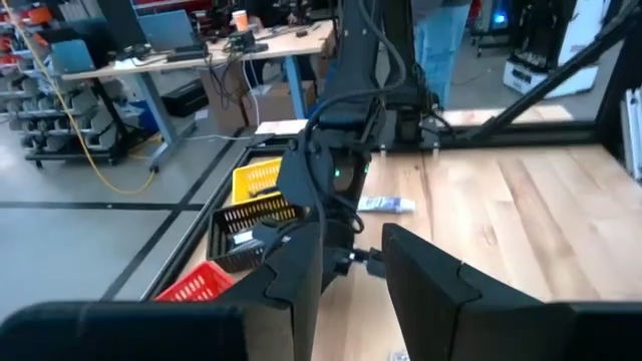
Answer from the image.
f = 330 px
* **distance camera to point (609, 298) (m):** 0.38
* **deeper object, point (329, 233) vs point (127, 37):** point (127, 37)
* **point (306, 41) camera range (m):** 1.91
* **deeper of point (80, 80) and point (101, 289):** point (80, 80)
